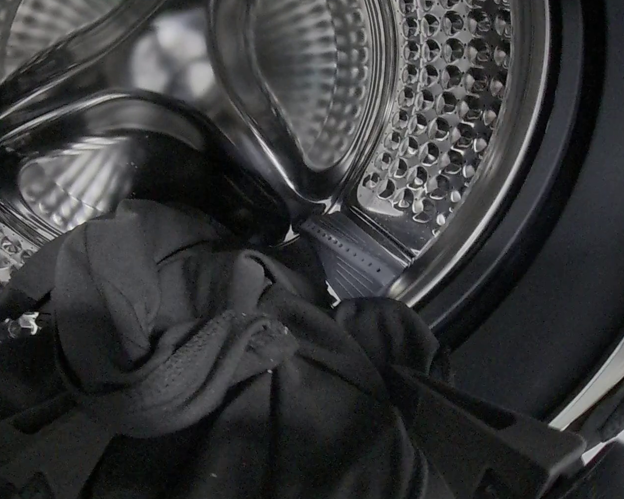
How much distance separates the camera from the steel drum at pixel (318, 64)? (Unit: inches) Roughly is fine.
Estimated at 10 in.
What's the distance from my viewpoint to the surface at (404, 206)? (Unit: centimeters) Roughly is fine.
Its depth is about 28 cm.
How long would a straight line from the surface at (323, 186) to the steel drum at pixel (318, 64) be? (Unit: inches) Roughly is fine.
About 6 in.
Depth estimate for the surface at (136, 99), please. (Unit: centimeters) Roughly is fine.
Estimated at 17 cm.
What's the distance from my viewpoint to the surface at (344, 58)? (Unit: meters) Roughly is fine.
Close to 0.27 m.
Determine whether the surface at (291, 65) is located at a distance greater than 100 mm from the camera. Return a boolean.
true
